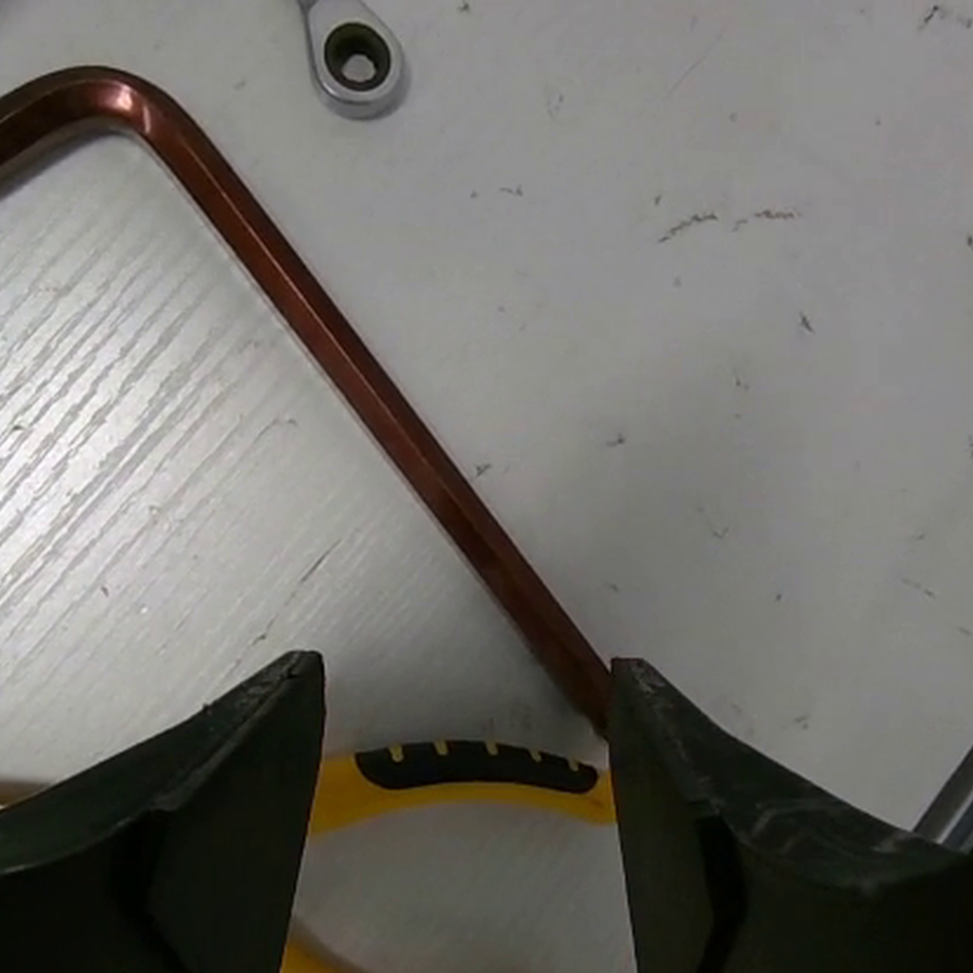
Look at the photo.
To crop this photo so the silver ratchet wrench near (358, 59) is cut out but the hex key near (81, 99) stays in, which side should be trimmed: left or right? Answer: right
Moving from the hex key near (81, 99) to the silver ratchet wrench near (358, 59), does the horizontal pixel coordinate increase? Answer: yes
